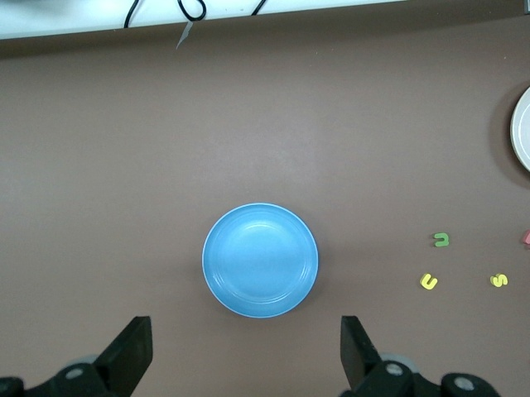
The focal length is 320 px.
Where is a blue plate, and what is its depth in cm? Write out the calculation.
Pixel: (260, 254)
Endpoints: (202, 260), (317, 260)
Apparent span = 317 - 202 = 115 px
Actual span ~ 19.7 cm
Distance from the camera = focal length * actual span / apparent span = 320 * 19.7 / 115 = 54.8 cm
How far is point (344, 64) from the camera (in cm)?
56.2
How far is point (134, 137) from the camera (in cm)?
57.1
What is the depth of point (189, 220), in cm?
57.1
